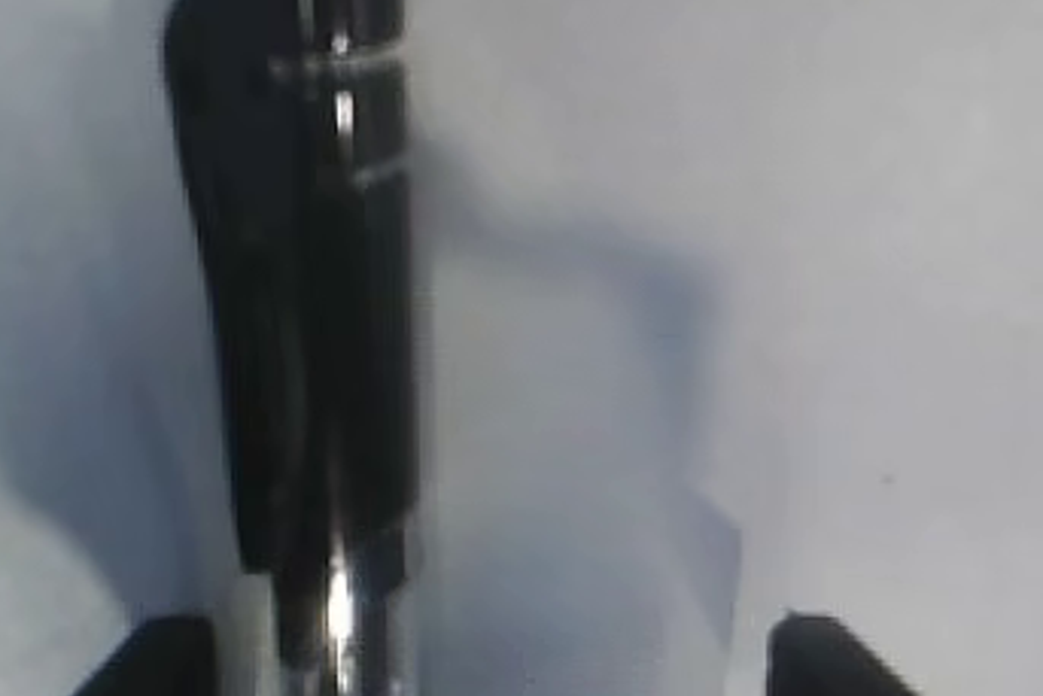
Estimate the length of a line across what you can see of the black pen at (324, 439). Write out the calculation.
True size: about 1.4 cm
Edges: (227, 444), (421, 436)
Apparent size = sqrt((421 - 227)^2 + (444 - 436)^2) = 194 px
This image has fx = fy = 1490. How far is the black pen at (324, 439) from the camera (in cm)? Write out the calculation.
Depth = focal length * true size / apparent size = 1490 * 1.4 / 194 = 10.8 cm
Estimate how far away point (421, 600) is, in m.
0.123
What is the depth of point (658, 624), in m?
0.128
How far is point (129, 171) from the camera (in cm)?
10.6
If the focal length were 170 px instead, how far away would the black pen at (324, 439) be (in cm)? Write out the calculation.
Depth = focal length * true size / apparent size = 170 * 1.4 / 194 = 1.2 cm
